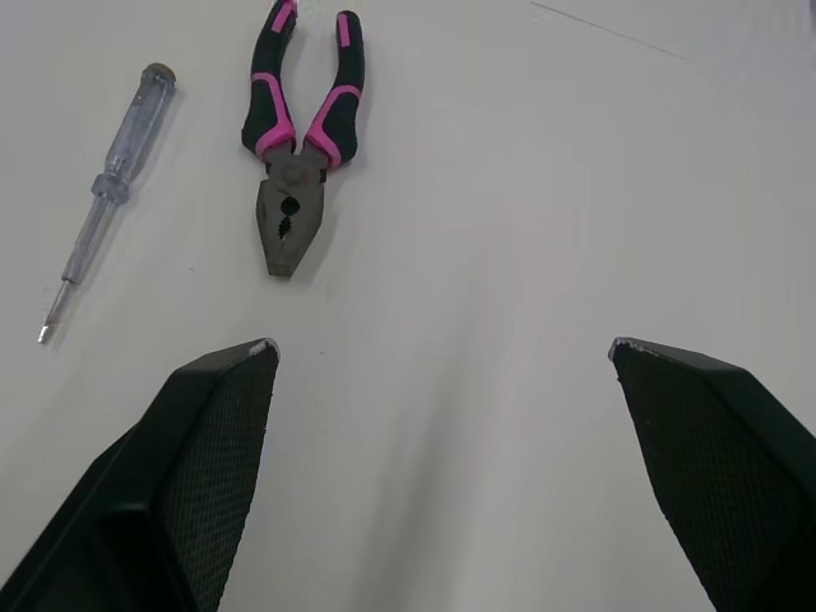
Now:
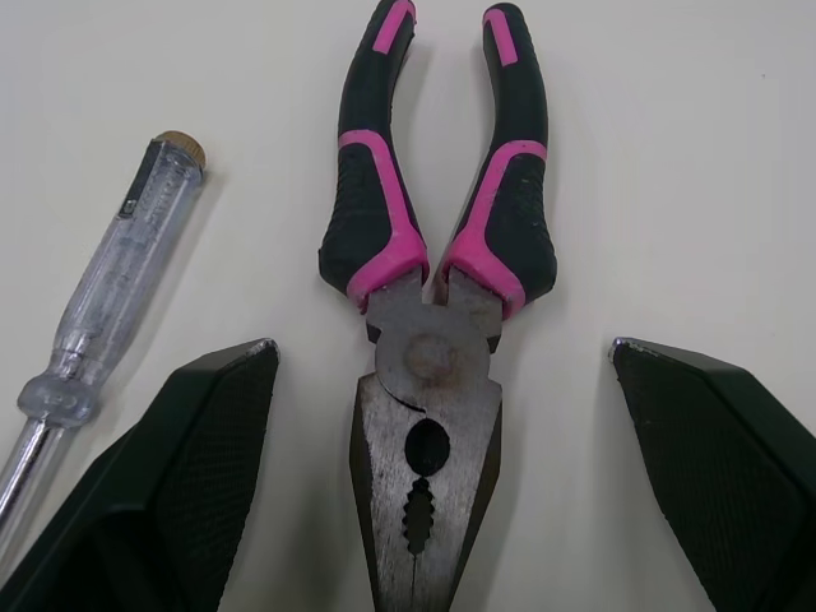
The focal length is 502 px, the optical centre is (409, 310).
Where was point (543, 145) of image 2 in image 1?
[359, 89]
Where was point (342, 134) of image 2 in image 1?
[253, 74]
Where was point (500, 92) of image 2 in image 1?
[339, 60]
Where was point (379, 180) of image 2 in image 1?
[272, 98]
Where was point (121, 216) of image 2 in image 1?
[133, 104]
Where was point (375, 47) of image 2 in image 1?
[272, 28]
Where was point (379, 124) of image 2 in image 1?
[274, 71]
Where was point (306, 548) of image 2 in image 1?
[235, 254]
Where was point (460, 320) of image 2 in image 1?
[308, 162]
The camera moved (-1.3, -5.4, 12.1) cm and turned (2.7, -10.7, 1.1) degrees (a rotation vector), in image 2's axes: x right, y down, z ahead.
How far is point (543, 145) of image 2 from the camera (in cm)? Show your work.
Same point in image 1: (359, 89)
Lens distortion: small
Corrected for the turn = (359, 89) rotated by (-2.7, 10.7, -1.1) degrees = (449, 117)
Parallax in x = 449 - 543 = -94 px
Pixels from centre = 449 - 409 = 40 px
Depth = (focal length · move right - pixels from centre · move ahead) / parallax = (502 · (-1.3) - 40 · 12.1) / (-94) = (-652.6 - 484) / (-94) = -1136.6 / (-94) = 12.1 cm
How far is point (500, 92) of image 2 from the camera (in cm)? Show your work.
Same point in image 1: (339, 60)
Lens distortion: small
Corrected for the turn = (339, 60) rotated by (-2.7, 10.7, -1.1) degrees = (429, 91)
Parallax in x = 429 - 500 = -71 px
Pixels from centre = 429 - 409 = 20 px
Depth = (focal length · move right - pixels from centre · move ahead) / parallax = (502 · (-1.3) - 20 · 12.1) / (-71) = (-652.6 - 242) / (-71) = -894.6 / (-71) = 12.6 cm
